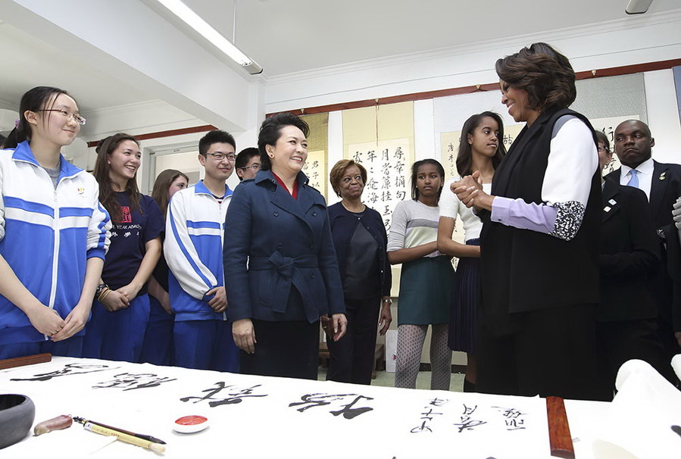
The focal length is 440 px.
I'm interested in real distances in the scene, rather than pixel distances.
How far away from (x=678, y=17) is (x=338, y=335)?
3911 millimetres

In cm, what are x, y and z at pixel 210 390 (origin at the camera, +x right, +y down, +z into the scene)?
(-26, 33, 89)

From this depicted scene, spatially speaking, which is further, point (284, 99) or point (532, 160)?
point (284, 99)

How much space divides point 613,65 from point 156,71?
375 centimetres

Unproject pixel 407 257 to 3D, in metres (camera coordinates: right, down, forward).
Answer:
(0.35, 0.15, 2.29)

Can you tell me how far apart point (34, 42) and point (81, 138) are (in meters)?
1.82

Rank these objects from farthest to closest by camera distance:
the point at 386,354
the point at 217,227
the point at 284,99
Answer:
the point at 284,99, the point at 386,354, the point at 217,227

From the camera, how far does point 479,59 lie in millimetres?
4047

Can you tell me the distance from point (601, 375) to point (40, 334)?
1571 mm

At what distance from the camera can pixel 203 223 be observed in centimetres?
209

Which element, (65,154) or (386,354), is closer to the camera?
(386,354)

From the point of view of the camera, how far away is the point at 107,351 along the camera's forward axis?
6.38 ft

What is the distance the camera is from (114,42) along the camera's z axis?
3.06 meters

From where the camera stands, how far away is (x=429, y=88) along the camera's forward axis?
13.7 feet

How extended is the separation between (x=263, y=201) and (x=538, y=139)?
0.93 meters

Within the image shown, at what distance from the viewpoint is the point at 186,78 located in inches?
150

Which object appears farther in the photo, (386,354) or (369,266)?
(386,354)

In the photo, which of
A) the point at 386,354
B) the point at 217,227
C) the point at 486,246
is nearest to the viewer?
the point at 486,246

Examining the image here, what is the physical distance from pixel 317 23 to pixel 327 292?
9.34ft

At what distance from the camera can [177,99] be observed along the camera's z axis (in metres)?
3.80

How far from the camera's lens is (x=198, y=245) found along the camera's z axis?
2.05m

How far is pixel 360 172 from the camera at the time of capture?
257 cm

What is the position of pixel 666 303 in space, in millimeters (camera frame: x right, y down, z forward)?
(1403, 318, 1884)
